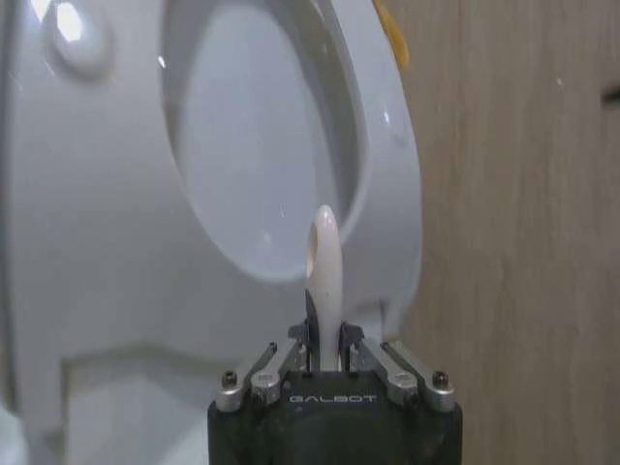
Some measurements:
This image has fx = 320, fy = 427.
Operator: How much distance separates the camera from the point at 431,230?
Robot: 0.663 m.
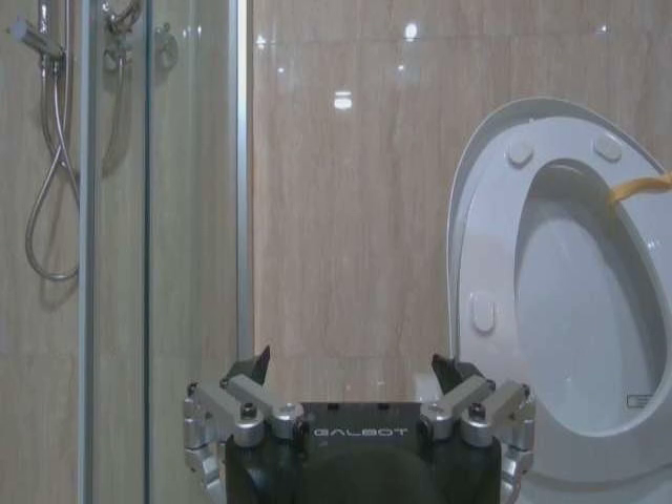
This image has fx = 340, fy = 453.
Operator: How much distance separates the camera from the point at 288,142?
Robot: 0.804 m.
